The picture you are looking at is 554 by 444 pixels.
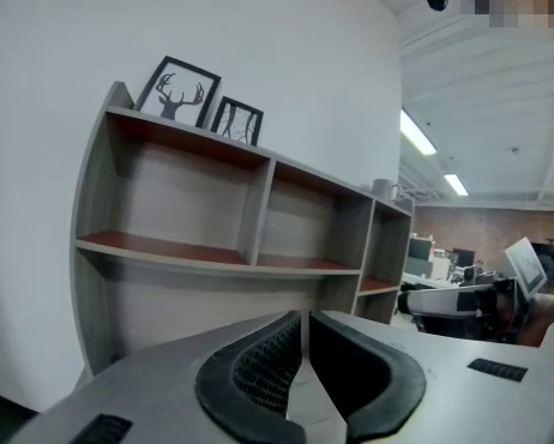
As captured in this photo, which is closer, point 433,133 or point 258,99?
point 258,99

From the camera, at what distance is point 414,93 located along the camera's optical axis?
55.60 inches

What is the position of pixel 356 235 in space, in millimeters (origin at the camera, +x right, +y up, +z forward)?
(230, -40, 490)

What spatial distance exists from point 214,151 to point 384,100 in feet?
2.647

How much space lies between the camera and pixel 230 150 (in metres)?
0.327

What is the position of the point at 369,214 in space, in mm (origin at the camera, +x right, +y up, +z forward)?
(256, 22, 460)

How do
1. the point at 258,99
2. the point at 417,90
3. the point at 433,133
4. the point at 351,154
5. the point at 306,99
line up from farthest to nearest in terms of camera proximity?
1. the point at 433,133
2. the point at 417,90
3. the point at 351,154
4. the point at 306,99
5. the point at 258,99

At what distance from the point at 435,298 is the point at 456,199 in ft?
17.074

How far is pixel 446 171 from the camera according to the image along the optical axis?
2.597m

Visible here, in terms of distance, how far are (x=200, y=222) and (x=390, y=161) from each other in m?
0.774

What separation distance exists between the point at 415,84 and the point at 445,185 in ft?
9.824

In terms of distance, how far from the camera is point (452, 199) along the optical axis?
324.1 cm

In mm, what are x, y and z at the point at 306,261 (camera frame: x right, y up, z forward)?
(79, -107, 482)

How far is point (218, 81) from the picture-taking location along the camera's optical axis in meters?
0.384

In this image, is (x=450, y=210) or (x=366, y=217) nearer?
(x=366, y=217)

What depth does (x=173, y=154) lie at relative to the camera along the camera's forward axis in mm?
373

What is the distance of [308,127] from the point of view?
1.664 ft

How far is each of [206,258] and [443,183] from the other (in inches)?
186.42

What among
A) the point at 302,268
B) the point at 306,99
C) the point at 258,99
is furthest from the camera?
the point at 306,99

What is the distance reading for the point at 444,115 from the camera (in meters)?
1.483

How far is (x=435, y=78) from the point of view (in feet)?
3.612

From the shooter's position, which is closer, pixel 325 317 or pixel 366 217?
pixel 325 317

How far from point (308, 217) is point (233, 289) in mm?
291
